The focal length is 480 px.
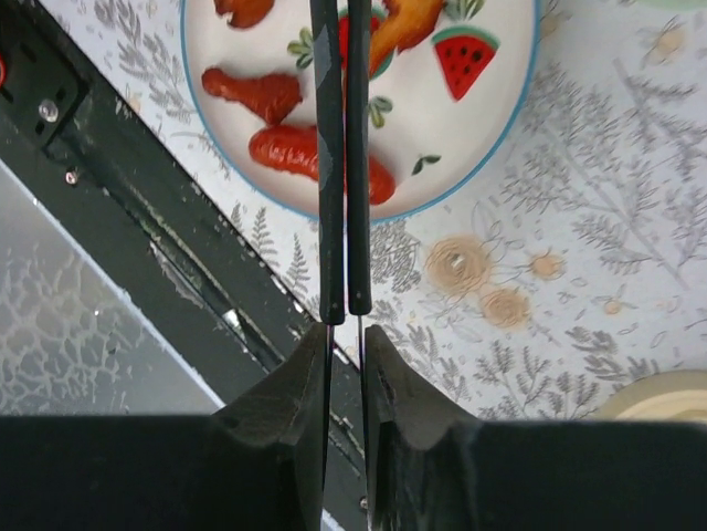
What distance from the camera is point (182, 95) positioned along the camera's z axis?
32.4 cm

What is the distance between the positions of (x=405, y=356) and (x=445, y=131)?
0.524ft

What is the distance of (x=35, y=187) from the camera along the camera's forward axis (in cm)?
38.0

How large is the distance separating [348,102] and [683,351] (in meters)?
0.287

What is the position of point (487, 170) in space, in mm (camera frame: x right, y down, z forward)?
(81, -57, 289)

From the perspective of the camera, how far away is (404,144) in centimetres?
28.8

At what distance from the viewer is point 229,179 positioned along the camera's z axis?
0.336 meters

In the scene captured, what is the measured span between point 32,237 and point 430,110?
345 millimetres

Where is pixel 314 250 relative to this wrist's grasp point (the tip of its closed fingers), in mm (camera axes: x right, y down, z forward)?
(-26, -31, 188)

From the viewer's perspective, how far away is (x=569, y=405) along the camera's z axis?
325 mm

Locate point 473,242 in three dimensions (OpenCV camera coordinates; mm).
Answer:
(76, -14, 306)

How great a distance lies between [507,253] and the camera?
0.302 metres

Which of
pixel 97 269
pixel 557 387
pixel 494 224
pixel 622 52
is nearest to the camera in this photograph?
pixel 622 52

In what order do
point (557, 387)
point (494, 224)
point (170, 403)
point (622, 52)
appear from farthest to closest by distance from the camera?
point (170, 403), point (557, 387), point (494, 224), point (622, 52)

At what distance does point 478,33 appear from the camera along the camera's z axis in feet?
0.847

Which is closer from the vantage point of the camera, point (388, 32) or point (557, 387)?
point (388, 32)

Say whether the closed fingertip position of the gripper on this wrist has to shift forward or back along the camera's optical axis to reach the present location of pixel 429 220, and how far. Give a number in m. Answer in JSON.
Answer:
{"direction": "forward", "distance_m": 0.159}

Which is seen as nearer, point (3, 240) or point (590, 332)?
point (590, 332)

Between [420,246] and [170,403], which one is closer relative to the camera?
[420,246]

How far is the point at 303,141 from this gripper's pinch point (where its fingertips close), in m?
0.164

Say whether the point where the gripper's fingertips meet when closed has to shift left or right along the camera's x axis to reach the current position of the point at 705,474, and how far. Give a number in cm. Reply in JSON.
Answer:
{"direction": "right", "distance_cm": 2.5}

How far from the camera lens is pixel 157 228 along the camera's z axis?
1.199ft

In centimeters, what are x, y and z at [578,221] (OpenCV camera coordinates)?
(13.4, -2.6, 28.4)

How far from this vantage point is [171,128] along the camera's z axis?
335mm

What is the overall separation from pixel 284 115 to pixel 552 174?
6.40 inches

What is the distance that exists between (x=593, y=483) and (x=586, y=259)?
289 millimetres

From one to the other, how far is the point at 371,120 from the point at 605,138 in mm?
133
